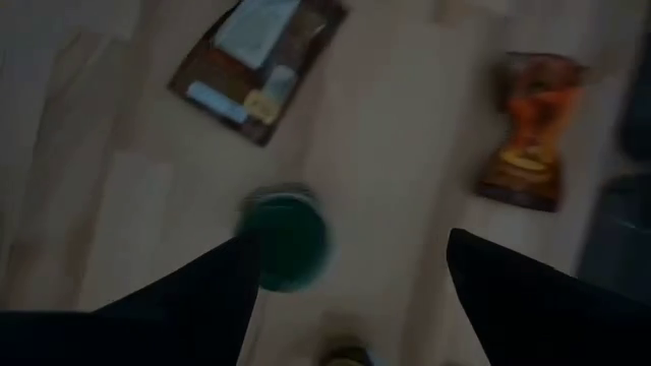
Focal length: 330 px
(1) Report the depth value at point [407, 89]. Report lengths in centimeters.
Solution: 26.5 centimeters
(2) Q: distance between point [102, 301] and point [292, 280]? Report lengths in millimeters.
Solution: 183 millimeters
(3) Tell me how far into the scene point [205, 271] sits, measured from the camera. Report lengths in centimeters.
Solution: 7.4 centimeters
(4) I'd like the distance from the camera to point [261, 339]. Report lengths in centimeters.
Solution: 26.1 centimeters
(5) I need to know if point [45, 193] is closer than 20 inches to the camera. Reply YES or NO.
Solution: YES
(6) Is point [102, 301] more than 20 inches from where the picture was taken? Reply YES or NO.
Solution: NO
